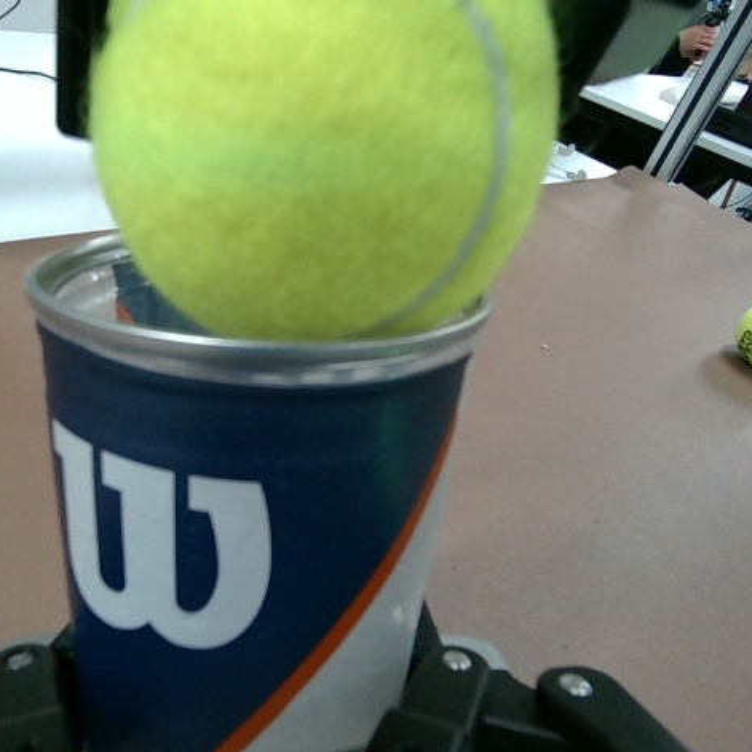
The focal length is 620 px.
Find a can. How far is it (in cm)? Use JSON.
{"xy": [241, 542], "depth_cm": 8.1}
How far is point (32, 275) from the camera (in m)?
0.084
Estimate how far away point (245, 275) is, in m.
0.072
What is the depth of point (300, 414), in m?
0.074
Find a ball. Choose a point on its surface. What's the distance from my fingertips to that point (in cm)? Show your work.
Where the fingertips would meet: pixel (263, 623), depth ≈ 16.4 cm
Ball: pixel (321, 160), depth ≈ 6.5 cm
Forward = object depth − fingertip depth = 6.5 − 16.4 = -9.9 cm
Right of the fingertips ≈ 1.2 cm
Down from the fingertips ≈ -8.6 cm
Distance = √(forward² + right² + down²) = √((-9.9)² + 1.2² + (-8.6)²) = 13.2 cm
